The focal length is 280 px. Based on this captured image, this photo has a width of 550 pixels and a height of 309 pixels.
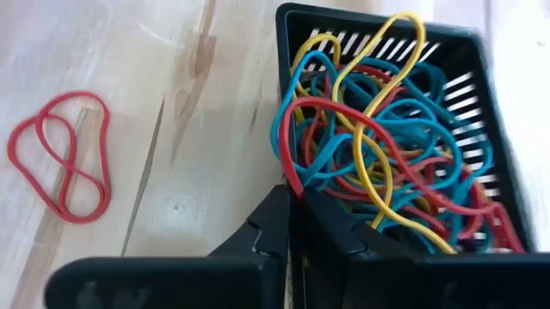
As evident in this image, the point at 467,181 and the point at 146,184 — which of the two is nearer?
the point at 467,181

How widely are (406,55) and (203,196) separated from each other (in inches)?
5.28

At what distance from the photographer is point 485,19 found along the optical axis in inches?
8.63

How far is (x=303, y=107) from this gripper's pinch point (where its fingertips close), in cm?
4.3

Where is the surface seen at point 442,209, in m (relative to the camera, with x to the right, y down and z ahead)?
(0.071, 0.024, 0.117)

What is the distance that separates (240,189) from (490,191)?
0.13m

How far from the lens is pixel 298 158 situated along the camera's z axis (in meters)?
0.12

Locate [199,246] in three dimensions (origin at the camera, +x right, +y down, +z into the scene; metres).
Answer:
(-0.040, 0.051, 0.152)

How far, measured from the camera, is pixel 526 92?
207mm

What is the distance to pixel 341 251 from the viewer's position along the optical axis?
64mm

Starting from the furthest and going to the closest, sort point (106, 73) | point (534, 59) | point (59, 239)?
point (534, 59)
point (106, 73)
point (59, 239)

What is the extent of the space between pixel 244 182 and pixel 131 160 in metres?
0.07

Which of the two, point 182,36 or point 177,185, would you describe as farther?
point 182,36

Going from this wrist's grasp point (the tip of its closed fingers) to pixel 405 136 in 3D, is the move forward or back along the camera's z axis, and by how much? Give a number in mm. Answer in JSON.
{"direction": "forward", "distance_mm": 19}

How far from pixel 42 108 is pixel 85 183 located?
0.05 m

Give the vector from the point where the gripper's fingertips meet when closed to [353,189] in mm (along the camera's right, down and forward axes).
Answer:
(21, -4, 2)

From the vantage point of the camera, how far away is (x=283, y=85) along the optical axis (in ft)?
0.38

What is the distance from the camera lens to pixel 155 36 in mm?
178

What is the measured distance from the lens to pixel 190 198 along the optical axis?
157 millimetres

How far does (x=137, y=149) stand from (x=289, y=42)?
10.2cm

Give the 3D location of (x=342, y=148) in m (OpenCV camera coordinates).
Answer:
(0.029, -0.002, 0.119)

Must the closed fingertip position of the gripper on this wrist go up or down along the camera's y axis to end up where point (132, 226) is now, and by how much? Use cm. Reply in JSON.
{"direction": "down", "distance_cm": 2.1}

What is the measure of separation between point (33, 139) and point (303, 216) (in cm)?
15.7

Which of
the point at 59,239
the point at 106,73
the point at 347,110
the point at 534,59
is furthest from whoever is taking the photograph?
the point at 534,59

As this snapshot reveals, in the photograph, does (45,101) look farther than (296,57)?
Yes

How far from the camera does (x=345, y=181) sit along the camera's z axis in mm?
113

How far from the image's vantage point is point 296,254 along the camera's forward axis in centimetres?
9.2
